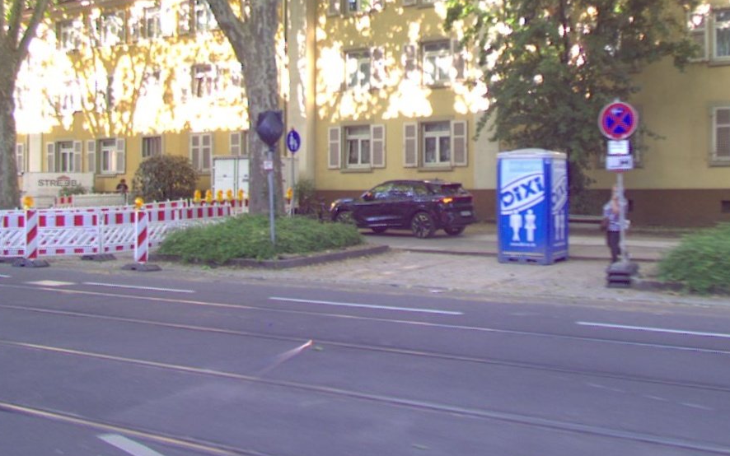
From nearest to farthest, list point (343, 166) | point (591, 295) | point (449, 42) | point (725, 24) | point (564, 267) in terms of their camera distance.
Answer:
point (591, 295) < point (564, 267) < point (725, 24) < point (449, 42) < point (343, 166)

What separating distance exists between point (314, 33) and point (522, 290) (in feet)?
71.0

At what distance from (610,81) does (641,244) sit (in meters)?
7.97

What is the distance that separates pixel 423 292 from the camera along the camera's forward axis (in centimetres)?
1276

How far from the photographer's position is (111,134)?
126ft

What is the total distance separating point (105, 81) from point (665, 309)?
33.1 metres

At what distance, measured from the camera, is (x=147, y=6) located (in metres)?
36.7

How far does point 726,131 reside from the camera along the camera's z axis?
2382 cm

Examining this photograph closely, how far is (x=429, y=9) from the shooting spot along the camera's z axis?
29.3 meters

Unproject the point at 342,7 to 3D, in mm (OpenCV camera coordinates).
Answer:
(-866, -8309, 31475)

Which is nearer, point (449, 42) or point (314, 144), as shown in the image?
point (449, 42)

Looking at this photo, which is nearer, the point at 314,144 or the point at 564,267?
the point at 564,267

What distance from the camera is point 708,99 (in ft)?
79.0

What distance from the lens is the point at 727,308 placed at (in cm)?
1072

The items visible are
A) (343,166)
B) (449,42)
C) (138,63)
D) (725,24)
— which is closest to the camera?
(725,24)

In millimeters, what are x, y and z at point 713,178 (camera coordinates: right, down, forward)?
(10439, -1444, 24108)

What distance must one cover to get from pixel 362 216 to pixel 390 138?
765 cm

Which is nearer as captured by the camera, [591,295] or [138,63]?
[591,295]

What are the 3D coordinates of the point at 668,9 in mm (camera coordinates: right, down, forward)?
(9378, -6549, 24550)

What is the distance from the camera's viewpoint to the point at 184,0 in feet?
116

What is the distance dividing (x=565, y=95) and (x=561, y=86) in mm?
389

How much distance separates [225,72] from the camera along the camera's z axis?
3426cm

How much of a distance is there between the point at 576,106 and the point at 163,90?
2075cm
